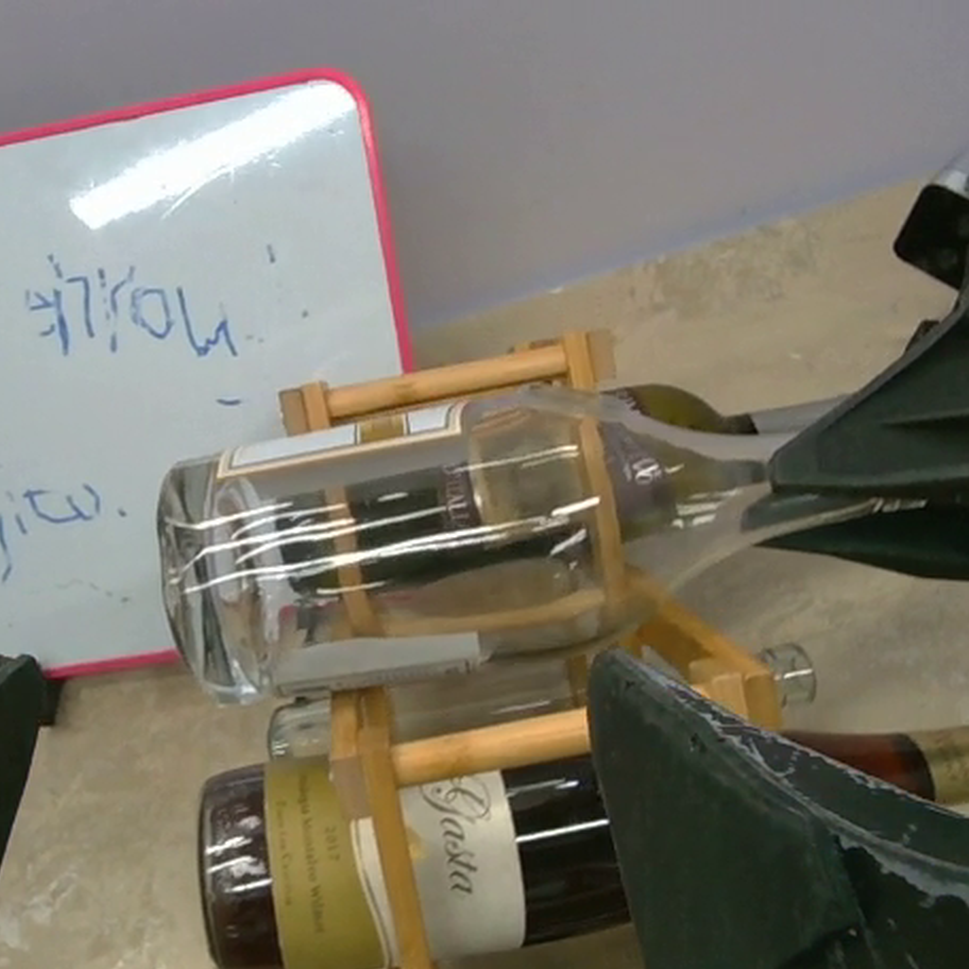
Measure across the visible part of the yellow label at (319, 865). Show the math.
Actual size ≈ 2.6 cm
Opposite edges: (274, 875), (355, 858)
Size in pixels = √((355 - 274)² + (875 - 858)²) = 83 px
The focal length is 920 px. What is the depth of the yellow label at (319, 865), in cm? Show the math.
Distance from the camera = focal length × actual size / size in pixels = 920 × 2.6 / 83 = 28.8 cm
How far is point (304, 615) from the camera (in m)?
0.275
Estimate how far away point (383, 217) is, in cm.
47.5
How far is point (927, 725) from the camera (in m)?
0.478
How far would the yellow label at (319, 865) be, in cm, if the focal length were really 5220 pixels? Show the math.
Distance from the camera = focal length × actual size / size in pixels = 5220 × 2.6 / 83 = 163.5 cm
